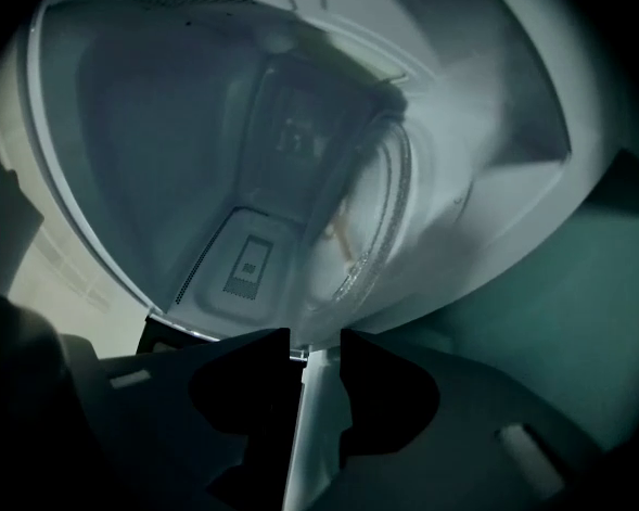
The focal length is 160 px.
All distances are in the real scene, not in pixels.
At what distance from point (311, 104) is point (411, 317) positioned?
0.938ft

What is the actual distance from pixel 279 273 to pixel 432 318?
25.7 cm

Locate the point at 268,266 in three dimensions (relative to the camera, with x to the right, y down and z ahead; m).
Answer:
(-0.097, 0.021, 0.304)

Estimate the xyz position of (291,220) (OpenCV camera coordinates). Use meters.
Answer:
(-0.063, -0.078, 0.361)

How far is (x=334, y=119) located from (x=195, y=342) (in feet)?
1.226

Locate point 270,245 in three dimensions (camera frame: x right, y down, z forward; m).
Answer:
(-0.100, -0.020, 0.328)

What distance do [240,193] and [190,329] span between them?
0.265 metres

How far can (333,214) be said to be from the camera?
0.191 meters

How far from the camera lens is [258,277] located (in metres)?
0.284

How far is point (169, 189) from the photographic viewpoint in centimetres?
14.9

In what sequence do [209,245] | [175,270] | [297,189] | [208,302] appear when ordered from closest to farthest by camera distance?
[175,270], [208,302], [209,245], [297,189]

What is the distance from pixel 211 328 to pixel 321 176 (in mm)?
300

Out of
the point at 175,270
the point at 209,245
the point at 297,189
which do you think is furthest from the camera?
the point at 297,189

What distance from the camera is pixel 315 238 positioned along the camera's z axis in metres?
0.236

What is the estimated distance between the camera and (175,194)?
16.0 cm

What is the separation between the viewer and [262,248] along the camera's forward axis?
1.040ft

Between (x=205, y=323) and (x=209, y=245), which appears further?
(x=209, y=245)

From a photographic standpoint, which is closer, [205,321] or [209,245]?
[205,321]

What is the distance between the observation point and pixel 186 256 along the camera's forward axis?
19.8 centimetres

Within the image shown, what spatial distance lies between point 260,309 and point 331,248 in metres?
0.158

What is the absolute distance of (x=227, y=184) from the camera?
0.266 metres

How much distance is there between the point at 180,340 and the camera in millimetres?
164

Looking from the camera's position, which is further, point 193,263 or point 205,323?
point 193,263
